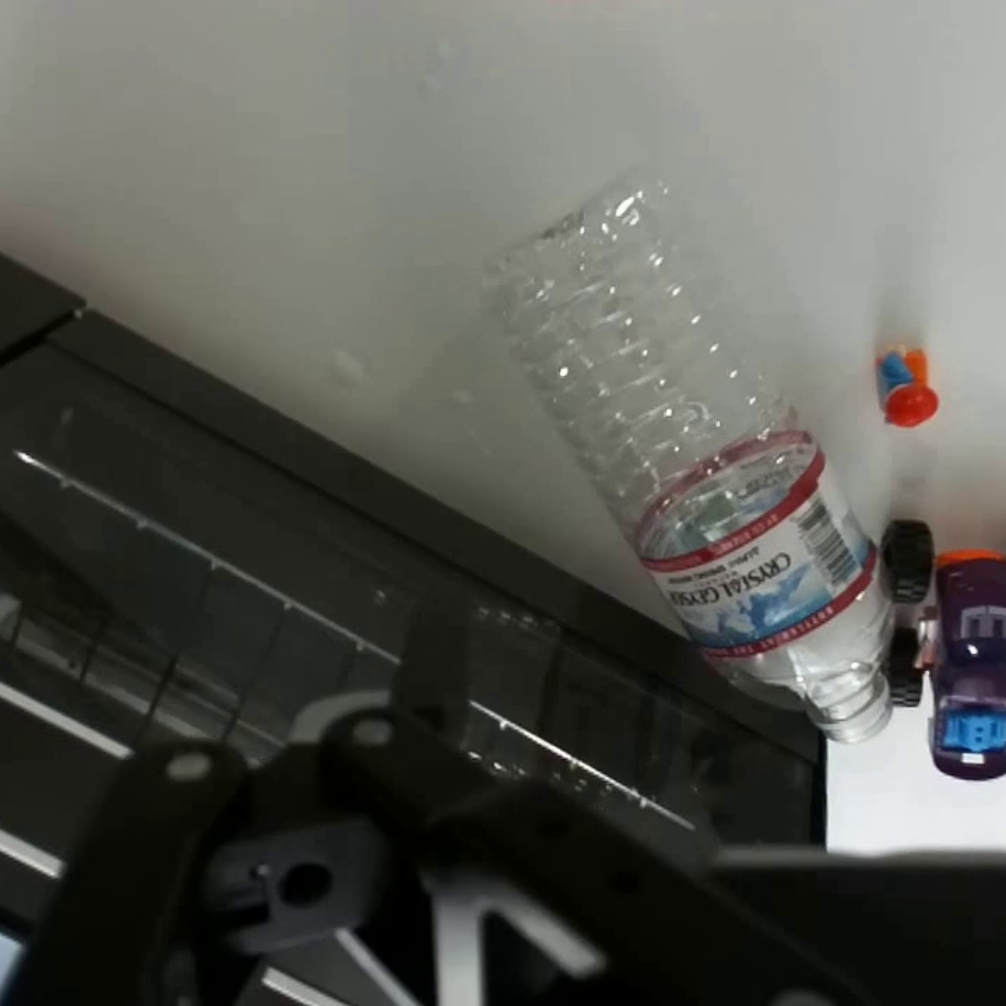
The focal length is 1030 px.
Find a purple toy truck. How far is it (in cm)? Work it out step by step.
Location: (975, 657)
Opposite edges: (973, 551), (973, 778)
Apparent size = 778 - 551 = 227 px
Physical size ≈ 7.3 cm
Depth = focal length * physical size / apparent size = 1030 * 7.3 / 227 = 33.1 cm
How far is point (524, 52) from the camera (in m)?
0.31
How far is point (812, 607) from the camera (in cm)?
30.9
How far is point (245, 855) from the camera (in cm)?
10.6
